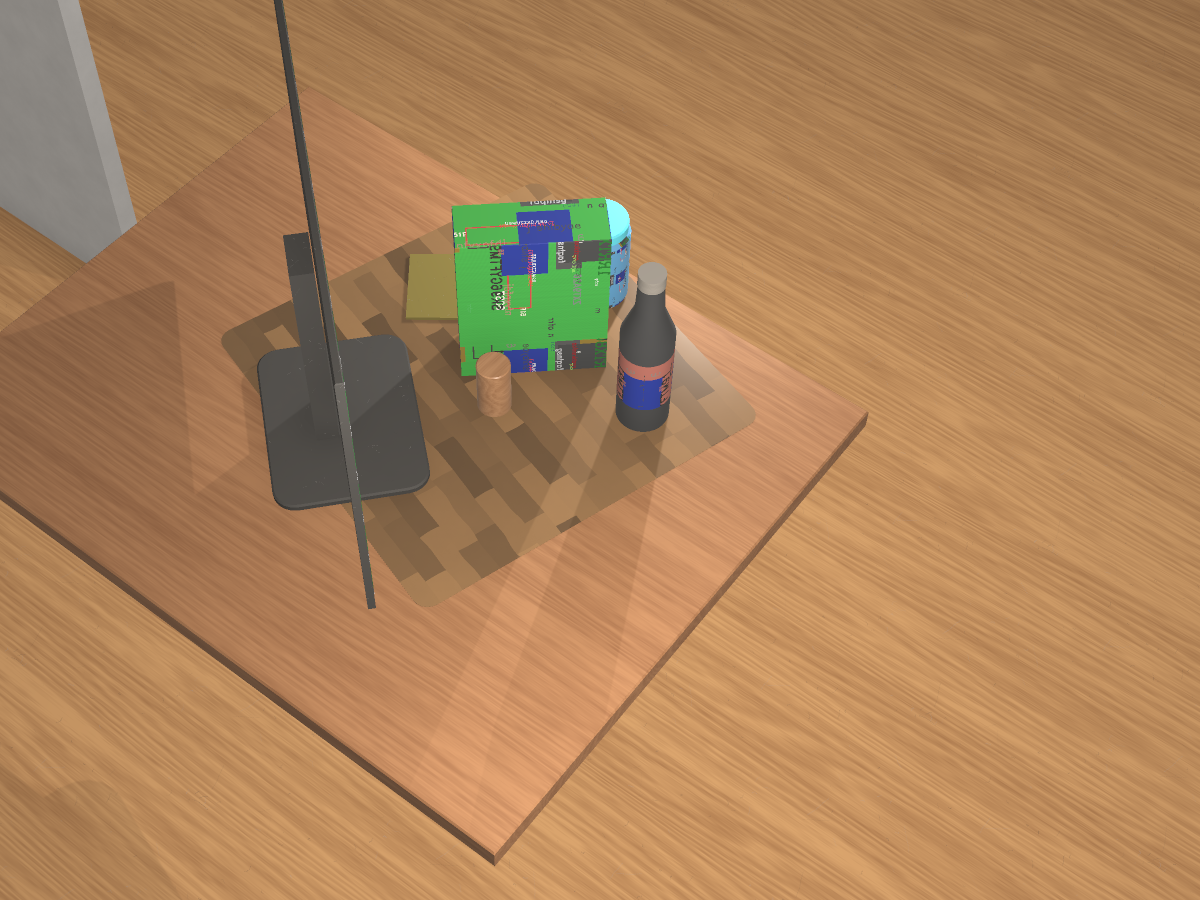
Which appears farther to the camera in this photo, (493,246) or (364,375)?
(364,375)

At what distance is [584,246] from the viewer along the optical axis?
1.88 metres

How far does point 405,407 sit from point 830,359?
123.7cm

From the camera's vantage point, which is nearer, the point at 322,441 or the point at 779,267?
the point at 322,441

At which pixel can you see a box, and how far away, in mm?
(533, 283), 1923 mm

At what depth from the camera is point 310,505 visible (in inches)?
75.68

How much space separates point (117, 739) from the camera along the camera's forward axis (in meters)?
2.62

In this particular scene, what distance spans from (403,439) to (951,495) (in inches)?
48.24

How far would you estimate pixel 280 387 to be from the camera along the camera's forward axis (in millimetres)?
2012

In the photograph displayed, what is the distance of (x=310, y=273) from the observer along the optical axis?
1754 mm

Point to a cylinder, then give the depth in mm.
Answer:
[493,384], 1958 mm

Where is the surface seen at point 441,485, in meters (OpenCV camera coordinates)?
(-0.172, 0.038, 1.952)

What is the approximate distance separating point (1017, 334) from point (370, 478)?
5.049 feet

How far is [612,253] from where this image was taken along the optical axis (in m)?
2.02

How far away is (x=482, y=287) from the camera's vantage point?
1.92 meters

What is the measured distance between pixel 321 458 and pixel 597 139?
5.112 feet

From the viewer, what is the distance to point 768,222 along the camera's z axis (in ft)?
10.68

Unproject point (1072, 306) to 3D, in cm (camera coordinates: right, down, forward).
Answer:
(82.7, -25.1, 315.6)

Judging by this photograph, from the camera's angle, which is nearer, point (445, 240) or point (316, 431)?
point (316, 431)
